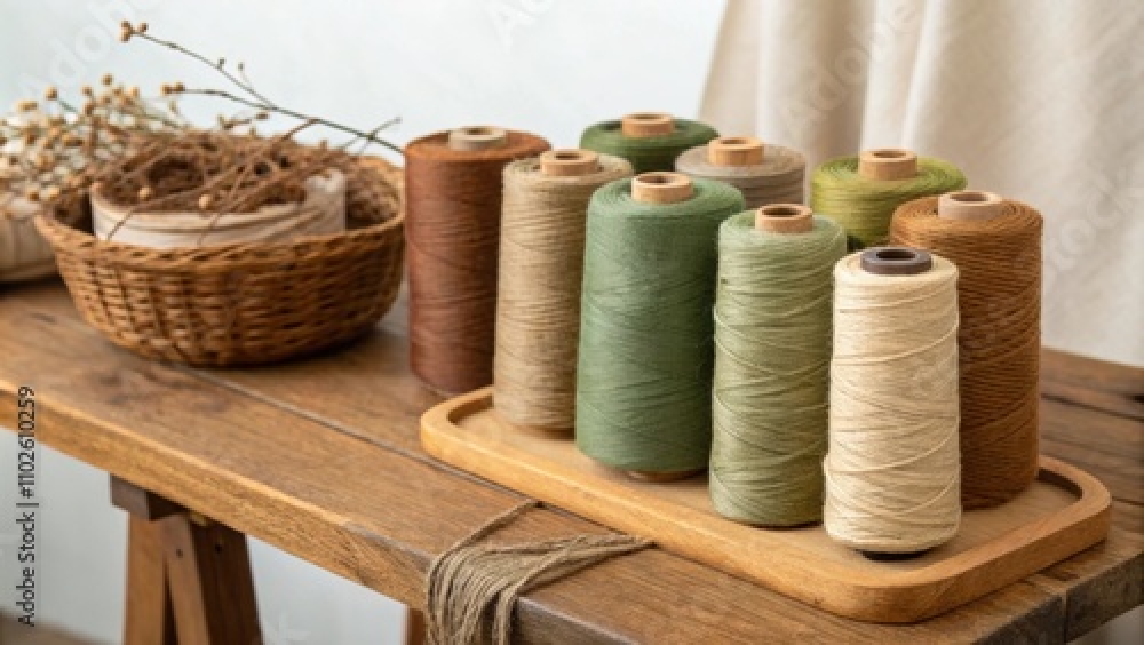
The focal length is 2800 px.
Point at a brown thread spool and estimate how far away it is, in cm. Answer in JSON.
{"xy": [989, 330], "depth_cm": 151.7}
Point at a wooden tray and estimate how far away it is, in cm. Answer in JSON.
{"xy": [779, 552], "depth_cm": 150.5}
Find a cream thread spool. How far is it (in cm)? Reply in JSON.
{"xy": [893, 403], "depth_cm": 145.0}
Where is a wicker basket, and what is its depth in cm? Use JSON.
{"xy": [239, 282], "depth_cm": 182.1}
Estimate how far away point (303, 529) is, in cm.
164.0
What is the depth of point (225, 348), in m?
1.850
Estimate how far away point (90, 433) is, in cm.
178.7
